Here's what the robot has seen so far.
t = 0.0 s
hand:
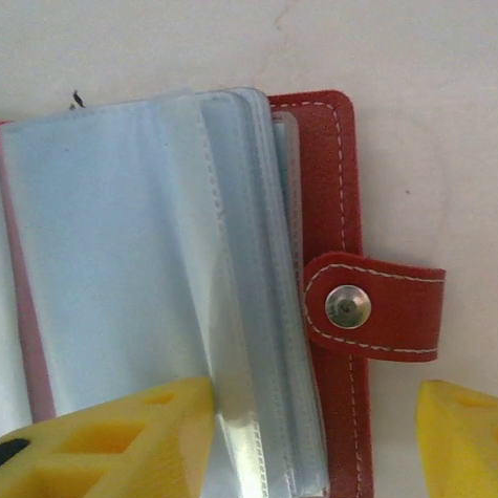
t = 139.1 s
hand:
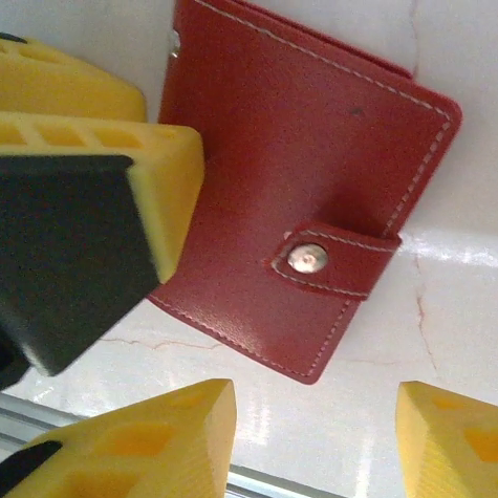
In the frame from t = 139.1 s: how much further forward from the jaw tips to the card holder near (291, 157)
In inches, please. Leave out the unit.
1.8
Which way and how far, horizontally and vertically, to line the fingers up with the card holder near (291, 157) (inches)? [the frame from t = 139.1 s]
0.3 left; 1.7 up
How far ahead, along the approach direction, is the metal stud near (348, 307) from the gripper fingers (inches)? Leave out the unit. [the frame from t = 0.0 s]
0.2
